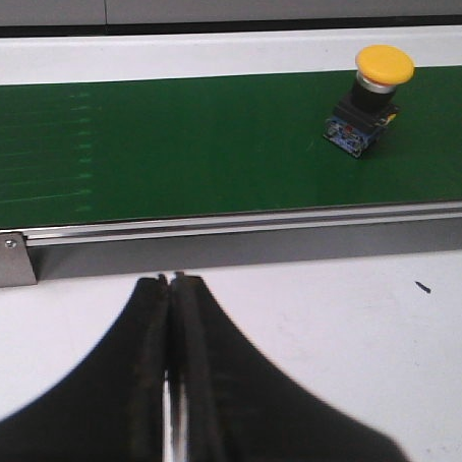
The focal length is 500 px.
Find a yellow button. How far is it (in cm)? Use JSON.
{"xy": [384, 64], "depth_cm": 33.7}
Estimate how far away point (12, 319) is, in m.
0.366
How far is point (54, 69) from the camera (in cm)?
54.5
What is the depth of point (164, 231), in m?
0.347
